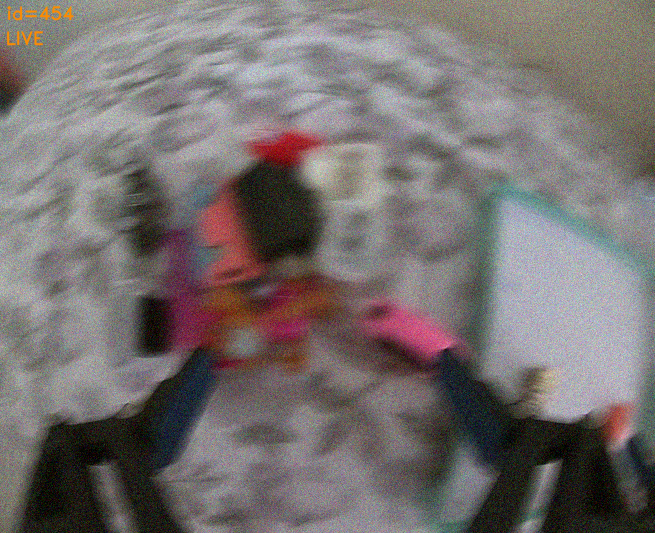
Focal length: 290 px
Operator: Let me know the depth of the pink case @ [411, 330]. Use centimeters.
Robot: 12.4 cm.
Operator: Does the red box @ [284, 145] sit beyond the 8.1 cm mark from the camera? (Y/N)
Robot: Y.
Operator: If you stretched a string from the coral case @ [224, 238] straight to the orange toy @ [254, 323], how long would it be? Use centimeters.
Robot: 5.6 cm.
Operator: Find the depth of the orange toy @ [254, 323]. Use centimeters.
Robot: 13.7 cm.
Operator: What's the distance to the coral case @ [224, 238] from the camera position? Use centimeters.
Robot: 16.1 cm.
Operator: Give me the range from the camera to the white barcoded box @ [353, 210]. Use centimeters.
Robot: 14.6 cm.
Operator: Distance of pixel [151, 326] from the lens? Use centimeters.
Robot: 14.4 cm.
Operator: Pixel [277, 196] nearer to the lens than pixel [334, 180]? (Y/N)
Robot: Y.
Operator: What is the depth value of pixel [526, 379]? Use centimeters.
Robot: 15.5 cm.
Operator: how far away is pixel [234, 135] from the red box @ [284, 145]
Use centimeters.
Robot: 5.4 cm.
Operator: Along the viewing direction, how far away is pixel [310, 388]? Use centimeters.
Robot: 15.8 cm.
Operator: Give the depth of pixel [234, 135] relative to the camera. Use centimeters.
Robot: 20.7 cm.
